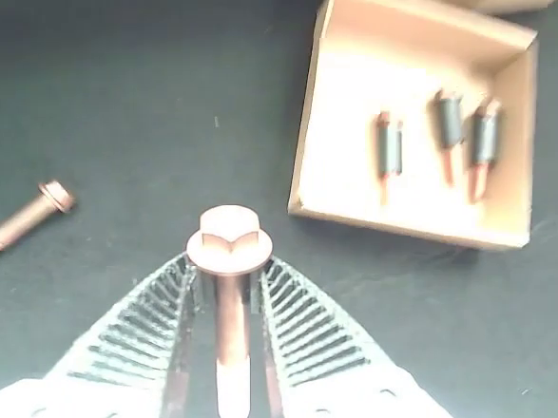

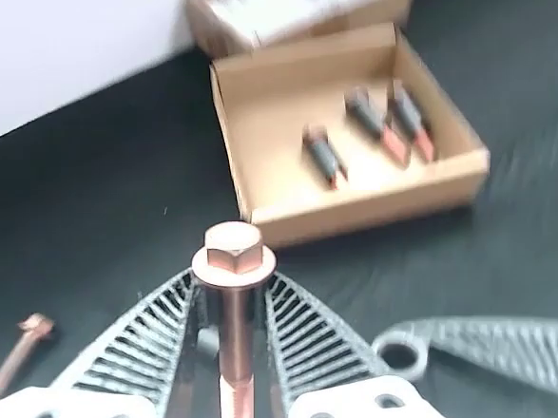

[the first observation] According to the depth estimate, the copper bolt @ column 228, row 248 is 11 cm from the camera.
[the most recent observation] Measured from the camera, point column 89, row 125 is 35 cm away.
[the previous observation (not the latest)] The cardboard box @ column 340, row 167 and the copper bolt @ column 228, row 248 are 19 cm apart.
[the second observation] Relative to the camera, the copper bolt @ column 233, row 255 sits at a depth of 11 cm.
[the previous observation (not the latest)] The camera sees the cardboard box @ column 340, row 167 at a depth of 29 cm.
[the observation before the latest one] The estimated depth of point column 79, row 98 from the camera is 26 cm.
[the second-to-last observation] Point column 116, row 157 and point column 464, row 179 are 24 cm apart.
